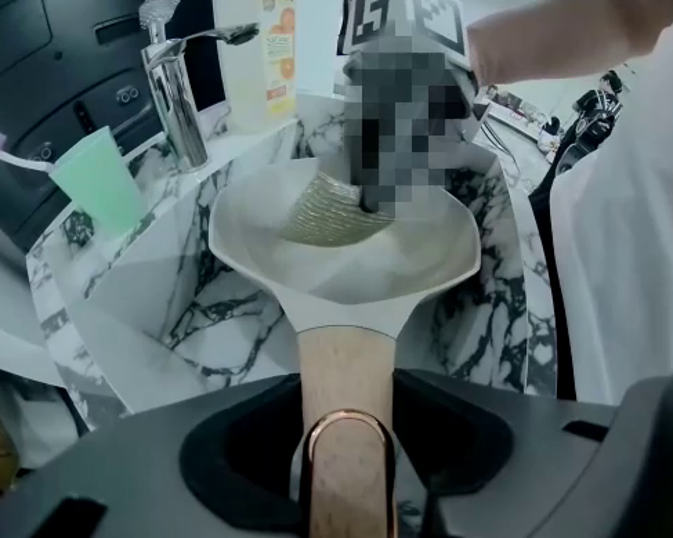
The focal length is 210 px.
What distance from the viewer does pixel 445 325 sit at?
218 millimetres

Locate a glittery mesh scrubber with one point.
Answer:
(336, 212)

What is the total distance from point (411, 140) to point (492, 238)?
0.441ft

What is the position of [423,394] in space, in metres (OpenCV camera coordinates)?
(0.031, 0.045, 0.065)

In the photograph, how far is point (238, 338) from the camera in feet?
0.811

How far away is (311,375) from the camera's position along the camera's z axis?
9.1 centimetres

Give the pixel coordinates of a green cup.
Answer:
(101,179)

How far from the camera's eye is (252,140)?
0.264 metres

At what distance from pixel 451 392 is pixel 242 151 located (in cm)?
32.0

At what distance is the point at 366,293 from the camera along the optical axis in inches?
10.84

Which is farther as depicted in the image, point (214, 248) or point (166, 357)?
point (166, 357)

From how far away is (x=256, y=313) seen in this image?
0.266m

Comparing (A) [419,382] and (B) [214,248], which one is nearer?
(A) [419,382]

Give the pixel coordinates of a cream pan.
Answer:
(351,249)

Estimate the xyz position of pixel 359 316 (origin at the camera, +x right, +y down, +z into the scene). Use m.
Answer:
(0.013, 0.027, 0.116)

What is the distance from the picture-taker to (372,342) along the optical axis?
0.106 metres

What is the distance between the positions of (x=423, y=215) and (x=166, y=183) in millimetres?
354

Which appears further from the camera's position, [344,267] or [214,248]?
[344,267]

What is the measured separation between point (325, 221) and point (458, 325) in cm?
16.7

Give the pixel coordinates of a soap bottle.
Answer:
(263, 22)

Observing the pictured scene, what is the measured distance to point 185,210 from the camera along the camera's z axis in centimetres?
20.5

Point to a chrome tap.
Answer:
(177, 90)
